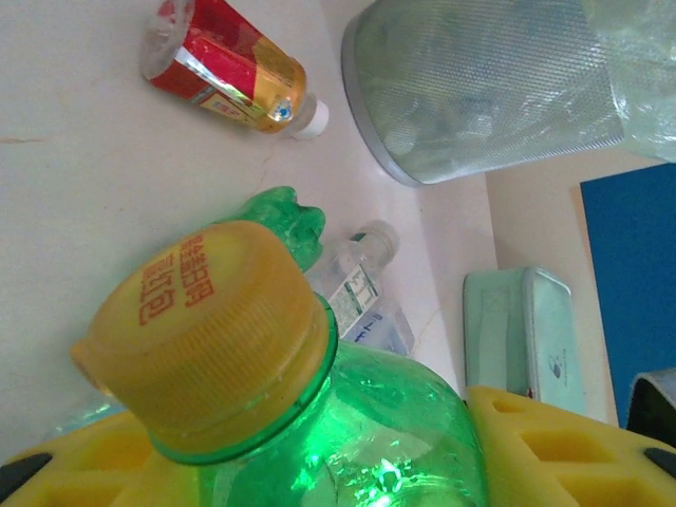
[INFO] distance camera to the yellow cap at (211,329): 2.0in
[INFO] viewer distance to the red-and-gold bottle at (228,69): 9.7in
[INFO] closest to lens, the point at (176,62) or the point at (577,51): the point at (176,62)
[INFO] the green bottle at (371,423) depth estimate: 2.5in
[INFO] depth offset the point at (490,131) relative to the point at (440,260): -6.0in
